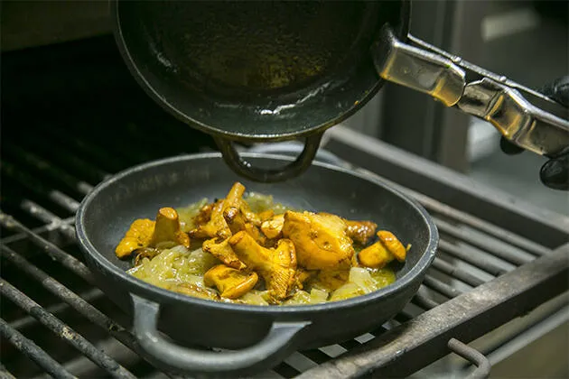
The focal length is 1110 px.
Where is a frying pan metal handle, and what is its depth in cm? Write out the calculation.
Location: (212, 359)
Edges: (135, 336), (288, 354)
Apparent size = sqrt((288 - 135)^2 + (354 - 336)^2) = 154 px
True size: about 9.4 cm
Depth = focal length * true size / apparent size = 1110 * 9.4 / 154 = 67.8 cm
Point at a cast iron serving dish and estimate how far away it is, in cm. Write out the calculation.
Location: (244, 321)
Edges: (87, 262), (431, 262)
Apparent size = 431 - 87 = 344 px
True size: about 22.6 cm
Depth = focal length * true size / apparent size = 1110 * 22.6 / 344 = 72.9 cm
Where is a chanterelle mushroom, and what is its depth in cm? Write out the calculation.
Location: (153, 233)
Edges: (115, 249), (179, 224)
Apparent size = sqrt((179 - 115)^2 + (249 - 224)^2) = 69 px
True size: about 5.1 cm
Depth = focal length * true size / apparent size = 1110 * 5.1 / 69 = 82.0 cm
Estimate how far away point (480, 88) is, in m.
0.769
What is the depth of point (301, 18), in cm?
84.2
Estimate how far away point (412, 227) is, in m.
0.847
